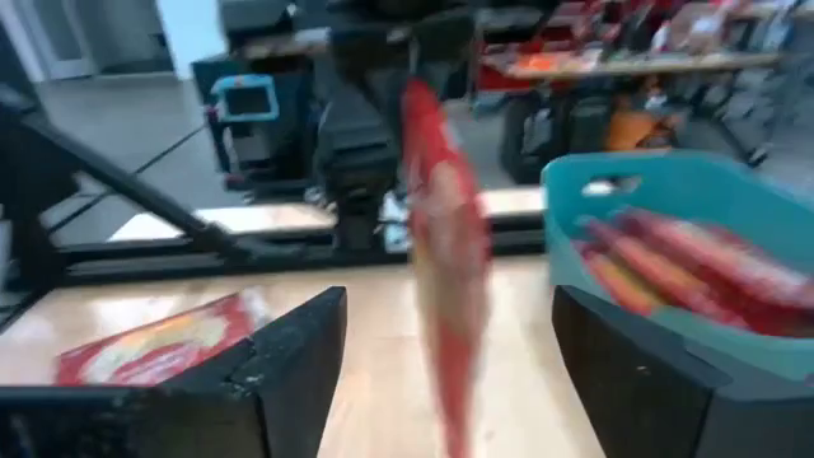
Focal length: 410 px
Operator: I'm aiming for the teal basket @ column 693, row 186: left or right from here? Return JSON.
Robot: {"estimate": "right"}
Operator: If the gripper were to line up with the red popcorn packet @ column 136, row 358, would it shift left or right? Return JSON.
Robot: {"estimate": "left"}
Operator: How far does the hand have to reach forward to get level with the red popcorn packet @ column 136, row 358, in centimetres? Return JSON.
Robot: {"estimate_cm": 19.0}
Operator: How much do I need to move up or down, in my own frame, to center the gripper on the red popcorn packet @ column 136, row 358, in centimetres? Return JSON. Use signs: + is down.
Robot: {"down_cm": 16.7}
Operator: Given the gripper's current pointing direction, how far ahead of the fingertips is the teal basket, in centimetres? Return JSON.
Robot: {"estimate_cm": 30.8}
